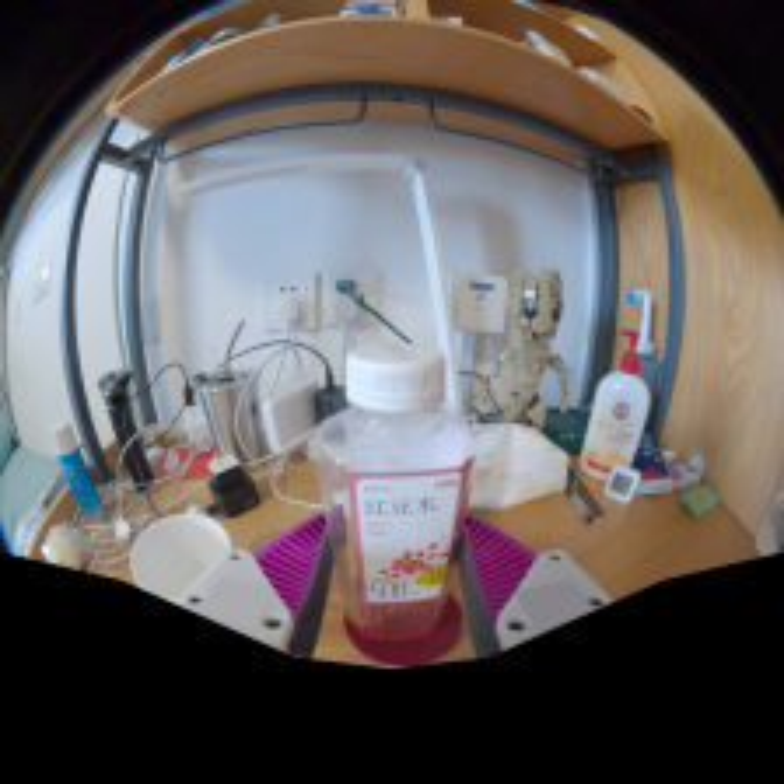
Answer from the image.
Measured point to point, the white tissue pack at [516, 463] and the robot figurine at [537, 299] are 185mm apart.
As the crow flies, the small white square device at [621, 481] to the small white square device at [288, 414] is 411mm.
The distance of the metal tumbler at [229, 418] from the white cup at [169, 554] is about 199mm.
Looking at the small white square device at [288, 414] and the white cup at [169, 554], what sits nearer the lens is the white cup.
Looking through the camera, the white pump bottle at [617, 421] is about 290mm away.
